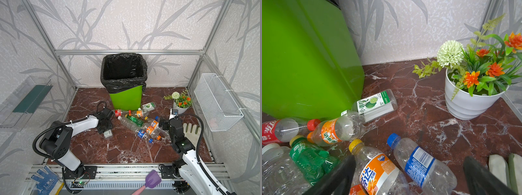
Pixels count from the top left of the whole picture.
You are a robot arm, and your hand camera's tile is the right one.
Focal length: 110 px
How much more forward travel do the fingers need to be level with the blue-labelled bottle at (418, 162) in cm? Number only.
7.2
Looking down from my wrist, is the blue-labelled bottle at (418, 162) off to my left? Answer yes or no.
no
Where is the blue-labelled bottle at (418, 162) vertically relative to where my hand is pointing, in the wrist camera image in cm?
10.5 down
